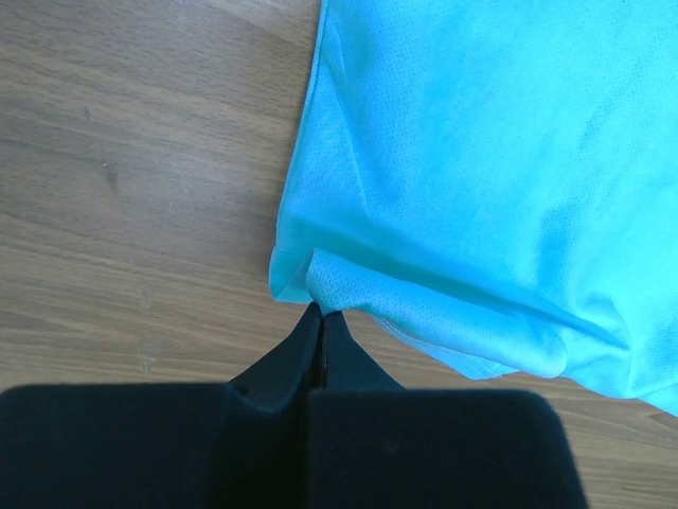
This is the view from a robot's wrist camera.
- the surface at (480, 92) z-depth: 6.7in.
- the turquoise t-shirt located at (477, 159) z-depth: 7.1in.
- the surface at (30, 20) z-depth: 5.7in.
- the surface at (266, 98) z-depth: 6.5in.
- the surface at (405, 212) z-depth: 7.3in.
